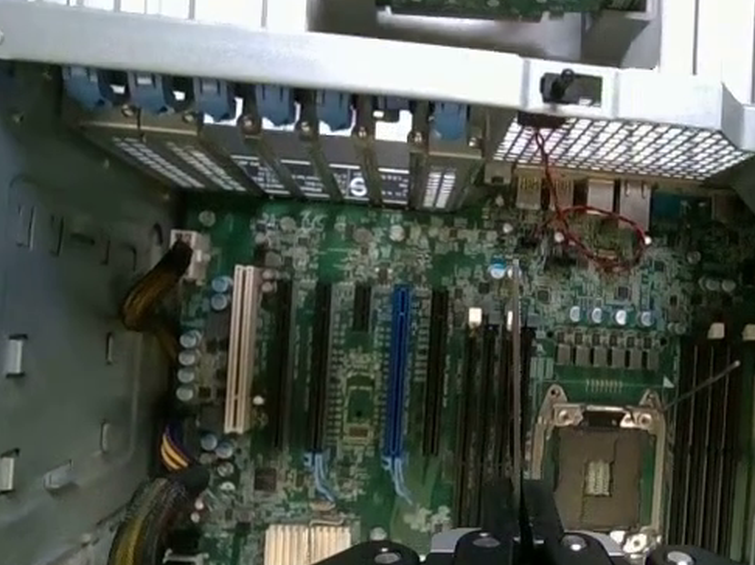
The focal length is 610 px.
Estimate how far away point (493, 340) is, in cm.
33.8
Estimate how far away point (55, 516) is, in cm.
23.0
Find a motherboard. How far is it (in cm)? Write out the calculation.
Location: (350, 384)
Endpoints: (176, 402), (676, 399)
Size in the image = sqrt((676 - 176)^2 + (402 - 399)^2) = 500 px
Physical size ≈ 27.7 cm
Distance = focal length * physical size / size in the image = 610 * 27.7 / 500 = 33.8 cm
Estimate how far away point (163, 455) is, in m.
0.293
